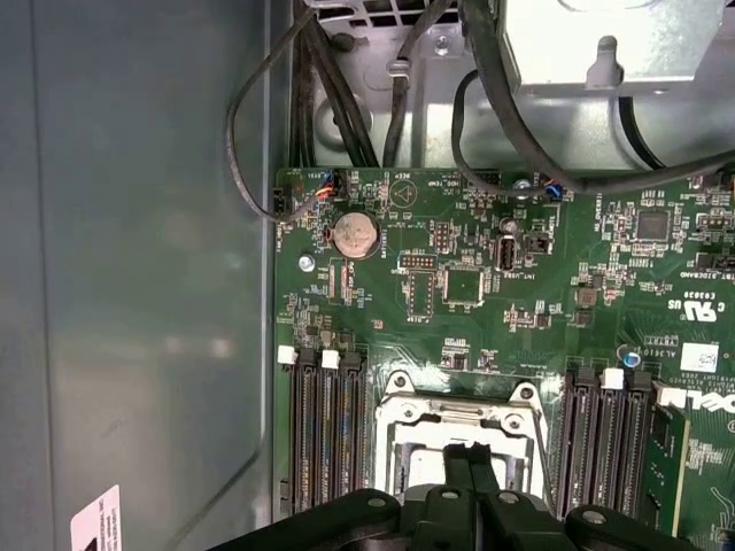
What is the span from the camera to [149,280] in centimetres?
13.5

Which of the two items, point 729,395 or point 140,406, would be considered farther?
point 729,395

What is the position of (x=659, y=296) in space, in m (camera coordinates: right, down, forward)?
(0.121, 0.005, 0.185)

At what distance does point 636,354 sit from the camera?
0.186 m

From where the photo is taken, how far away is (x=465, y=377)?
0.204 meters

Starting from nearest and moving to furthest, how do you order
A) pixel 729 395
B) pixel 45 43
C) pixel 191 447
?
pixel 45 43, pixel 191 447, pixel 729 395

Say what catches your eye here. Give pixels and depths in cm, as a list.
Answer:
- silvery cpu cover [459, 411]: 20.0 cm

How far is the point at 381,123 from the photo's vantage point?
21.8 centimetres

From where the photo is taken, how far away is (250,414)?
208 millimetres

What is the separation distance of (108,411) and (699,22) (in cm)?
17.4

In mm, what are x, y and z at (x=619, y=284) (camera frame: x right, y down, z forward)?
(106, 0, 188)

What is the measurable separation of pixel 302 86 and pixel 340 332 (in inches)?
4.72

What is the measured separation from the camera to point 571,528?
3.84 inches

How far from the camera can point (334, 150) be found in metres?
0.223

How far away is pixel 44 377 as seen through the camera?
0.101 metres

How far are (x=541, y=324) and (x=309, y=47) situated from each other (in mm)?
163

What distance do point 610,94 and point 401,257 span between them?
4.18 inches

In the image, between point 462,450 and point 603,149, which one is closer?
point 462,450
